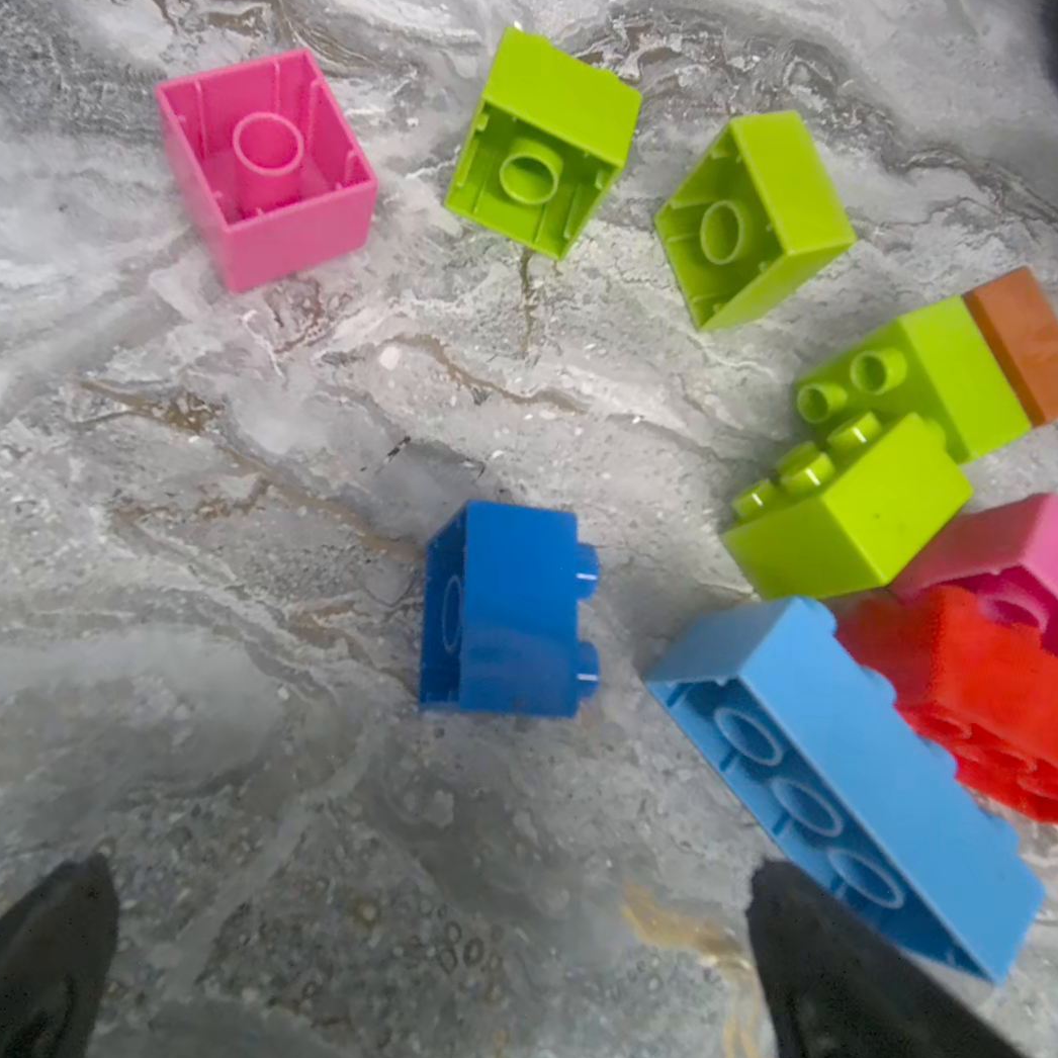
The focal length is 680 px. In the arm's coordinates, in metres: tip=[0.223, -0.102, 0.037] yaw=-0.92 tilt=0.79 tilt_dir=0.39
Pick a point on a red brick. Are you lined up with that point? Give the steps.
Red brick: pixel (1030, 723)
Spot straight below the gripper: (386, 864)
Gap right in the picture ≈ 0.114 m
Gap up in the picture ≈ 0.023 m
Picture right, in the arm's axes = (cos(yaw), sin(yaw)) = (cos(-0.92), sin(-0.92)) = (0.606, -0.796)
Picture up, in the arm's axes = (-sin(yaw), cos(yaw)) = (0.796, 0.606)
Move = gap right × picture right + gap up × picture up = 0.114 × (0.606, -0.796) + 0.023 × (0.796, 0.606) = (0.087, -0.077) m
Target = tip + move = (0.223, -0.102) + (0.087, -0.077) = (0.310, -0.179) m
Distance to move = √(0.087² + (-0.077)²) = 0.116 m
Lined up (within 0.02 m)? 0.116 ≥ 0.02, so no
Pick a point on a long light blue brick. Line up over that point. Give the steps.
Long light blue brick: pixel (841, 777)
Spot straight below the gripper: (386, 864)
Gap right in the picture ≈ 0.070 m
Gap up in the picture ≈ 0.014 m
Picture right, in the arm's axes = (cos(yaw), sin(yaw)) = (cos(-0.92), sin(-0.92)) = (0.606, -0.796)
Picture up, in the arm's axes = (-sin(yaw), cos(yaw)) = (0.796, 0.606)
Move = gap right × picture right + gap up × picture up = 0.070 × (0.606, -0.796) + 0.014 × (0.796, 0.606) = (0.054, -0.047) m
Target = tip + move = (0.223, -0.102) + (0.054, -0.047) = (0.277, -0.149) m
Distance to move = √(0.054² + (-0.047)²) = 0.072 m
Lined up to begin with (within 0.02 m)? 0.072 ≥ 0.02, so no
